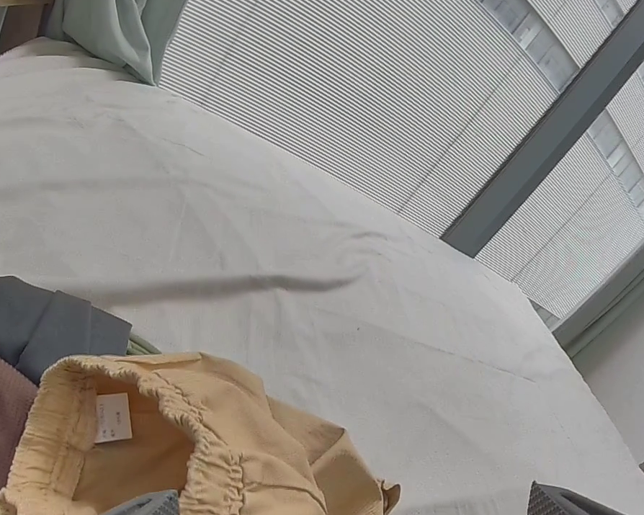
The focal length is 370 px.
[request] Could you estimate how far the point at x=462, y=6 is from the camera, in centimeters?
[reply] In camera coordinates, the point at x=462, y=6 has a depth of 104 centimeters.
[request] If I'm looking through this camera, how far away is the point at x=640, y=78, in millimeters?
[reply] The point at x=640, y=78 lies at roughly 1159 millimeters from the camera.
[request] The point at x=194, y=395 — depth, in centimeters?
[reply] The distance from the camera to the point at x=194, y=395 is 18 centimeters.
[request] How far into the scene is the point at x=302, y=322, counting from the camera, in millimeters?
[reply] The point at x=302, y=322 lies at roughly 476 millimeters from the camera.
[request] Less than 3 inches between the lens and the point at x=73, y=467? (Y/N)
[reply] N.
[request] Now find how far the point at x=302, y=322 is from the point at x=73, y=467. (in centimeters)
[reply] The distance from the point at x=73, y=467 to the point at x=302, y=322 is 33 centimeters.
